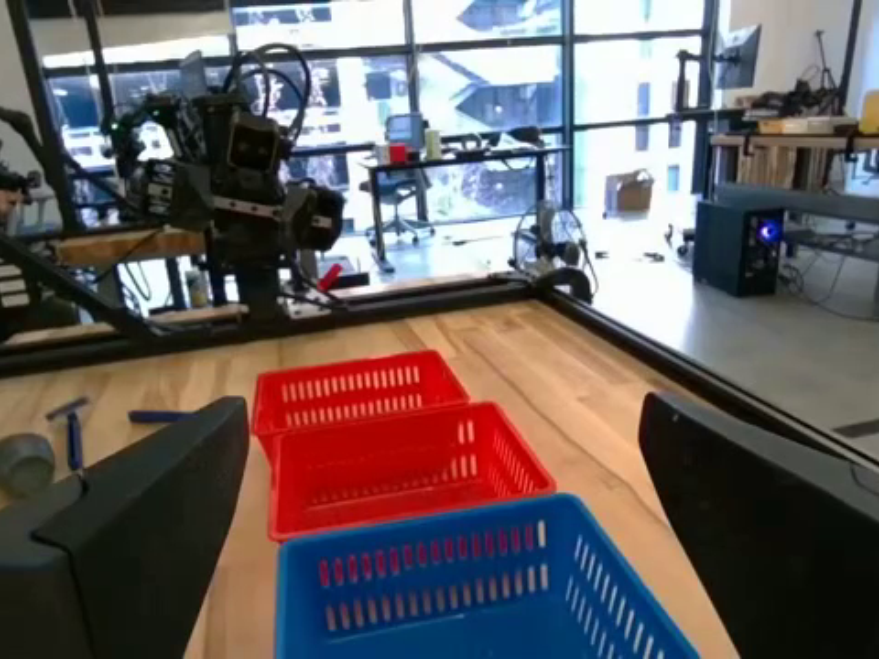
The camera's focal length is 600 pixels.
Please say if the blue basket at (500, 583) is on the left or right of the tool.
right
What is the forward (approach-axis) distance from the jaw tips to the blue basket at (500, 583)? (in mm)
146
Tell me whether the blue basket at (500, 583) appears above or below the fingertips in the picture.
below
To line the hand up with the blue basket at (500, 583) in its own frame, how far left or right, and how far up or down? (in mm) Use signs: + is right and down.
[41, 176]
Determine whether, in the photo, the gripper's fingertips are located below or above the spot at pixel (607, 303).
below
